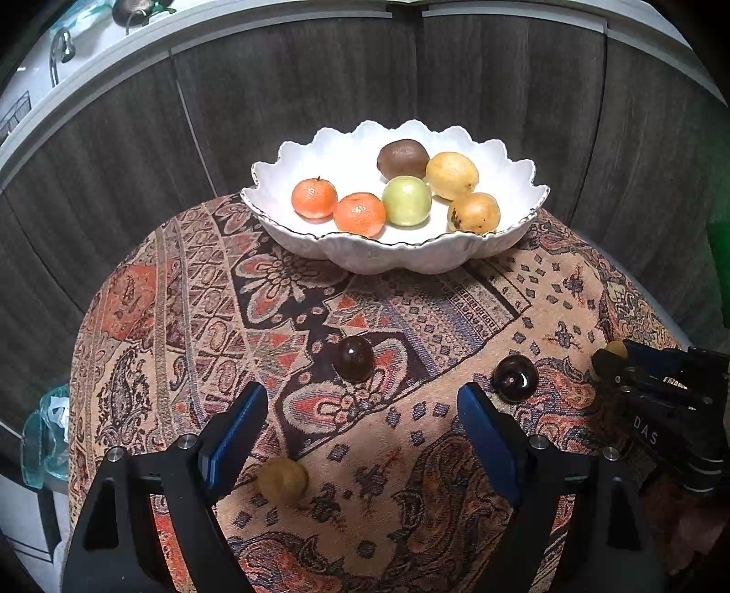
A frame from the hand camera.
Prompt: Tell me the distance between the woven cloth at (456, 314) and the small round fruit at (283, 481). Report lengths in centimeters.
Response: about 15.7cm

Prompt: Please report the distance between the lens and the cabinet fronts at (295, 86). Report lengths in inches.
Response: about 13.9in

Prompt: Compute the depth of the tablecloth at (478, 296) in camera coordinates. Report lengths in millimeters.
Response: about 201mm

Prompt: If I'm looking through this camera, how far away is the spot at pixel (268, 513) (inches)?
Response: about 4.7in

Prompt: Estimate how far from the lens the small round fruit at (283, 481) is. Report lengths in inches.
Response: about 4.6in

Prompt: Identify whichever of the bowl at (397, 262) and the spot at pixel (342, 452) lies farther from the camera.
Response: the bowl at (397, 262)

